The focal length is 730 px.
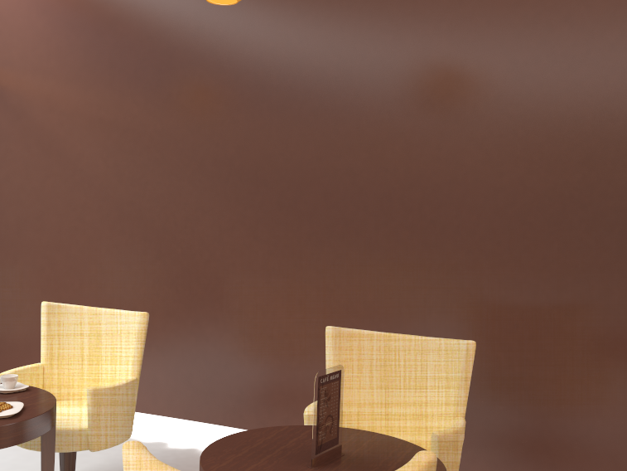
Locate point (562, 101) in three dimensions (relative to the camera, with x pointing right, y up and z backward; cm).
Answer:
(131, 70, -394)

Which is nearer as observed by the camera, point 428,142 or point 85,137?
point 428,142

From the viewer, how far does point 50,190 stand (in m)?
5.42

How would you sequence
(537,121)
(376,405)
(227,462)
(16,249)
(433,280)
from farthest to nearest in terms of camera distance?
(16,249) → (433,280) → (537,121) → (376,405) → (227,462)

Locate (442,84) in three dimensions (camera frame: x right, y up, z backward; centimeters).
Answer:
(74, 87, -430)

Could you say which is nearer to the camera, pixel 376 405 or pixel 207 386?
pixel 376 405

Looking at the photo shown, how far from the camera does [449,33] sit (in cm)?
428

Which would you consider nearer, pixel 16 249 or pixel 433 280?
pixel 433 280

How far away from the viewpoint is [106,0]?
17.2ft

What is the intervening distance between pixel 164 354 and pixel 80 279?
87 cm

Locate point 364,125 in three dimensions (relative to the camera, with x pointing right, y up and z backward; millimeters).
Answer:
(313, 671, -4538)

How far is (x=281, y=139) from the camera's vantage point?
4779 millimetres

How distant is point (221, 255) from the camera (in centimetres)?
496

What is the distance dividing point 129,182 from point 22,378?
69.2 inches

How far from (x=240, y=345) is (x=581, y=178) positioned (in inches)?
93.7

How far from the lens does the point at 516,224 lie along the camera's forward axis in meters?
4.08

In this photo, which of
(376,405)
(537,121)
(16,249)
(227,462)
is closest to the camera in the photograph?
(227,462)

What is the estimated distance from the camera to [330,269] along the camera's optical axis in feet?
15.2

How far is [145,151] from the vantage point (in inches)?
203

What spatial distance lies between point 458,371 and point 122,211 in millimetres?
2863

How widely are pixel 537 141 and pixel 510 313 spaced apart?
943mm

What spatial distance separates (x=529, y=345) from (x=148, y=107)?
2986 millimetres

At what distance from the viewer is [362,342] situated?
3.64m
